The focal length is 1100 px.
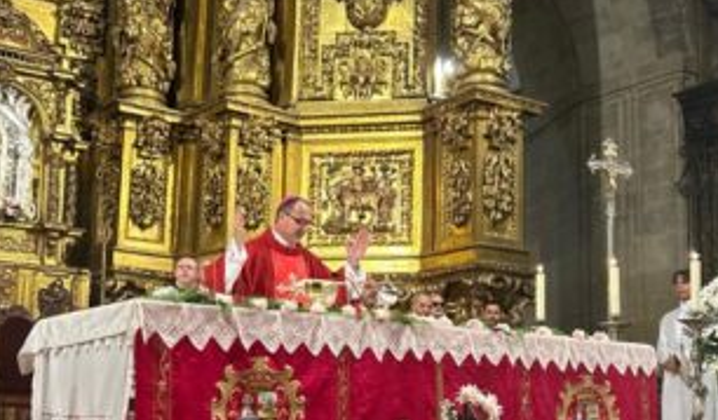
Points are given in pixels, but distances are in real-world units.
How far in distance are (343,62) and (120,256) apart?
2821 mm

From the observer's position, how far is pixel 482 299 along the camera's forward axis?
9.54 m

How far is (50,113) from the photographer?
10.5m

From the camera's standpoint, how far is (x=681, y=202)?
52.5 ft

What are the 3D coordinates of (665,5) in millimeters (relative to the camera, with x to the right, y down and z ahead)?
(4627, -3080, 16754)

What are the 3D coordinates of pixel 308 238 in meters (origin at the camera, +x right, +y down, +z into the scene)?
(-0.47, 0.26, 10.26)

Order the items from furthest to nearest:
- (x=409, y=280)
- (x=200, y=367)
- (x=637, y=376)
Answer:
(x=409, y=280)
(x=637, y=376)
(x=200, y=367)

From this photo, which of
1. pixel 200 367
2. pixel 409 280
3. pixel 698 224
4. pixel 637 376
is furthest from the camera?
pixel 698 224

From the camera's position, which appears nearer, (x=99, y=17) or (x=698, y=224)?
(x=99, y=17)

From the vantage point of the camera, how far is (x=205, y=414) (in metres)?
5.24

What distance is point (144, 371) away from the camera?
5.08 meters

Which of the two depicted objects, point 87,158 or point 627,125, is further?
point 627,125

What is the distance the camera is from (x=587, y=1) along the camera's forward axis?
684 inches

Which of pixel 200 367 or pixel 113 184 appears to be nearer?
pixel 200 367

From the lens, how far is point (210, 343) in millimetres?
5295

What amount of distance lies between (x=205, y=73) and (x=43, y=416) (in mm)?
5483

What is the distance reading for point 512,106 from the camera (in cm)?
1000

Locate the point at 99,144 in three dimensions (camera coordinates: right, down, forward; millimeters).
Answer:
(-2519, -636, 10711)

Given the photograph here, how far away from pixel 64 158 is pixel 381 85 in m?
3.11

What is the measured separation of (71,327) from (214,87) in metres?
5.12

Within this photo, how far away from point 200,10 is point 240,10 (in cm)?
72

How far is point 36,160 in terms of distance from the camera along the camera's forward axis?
10376mm

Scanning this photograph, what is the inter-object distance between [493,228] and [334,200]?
1601 millimetres
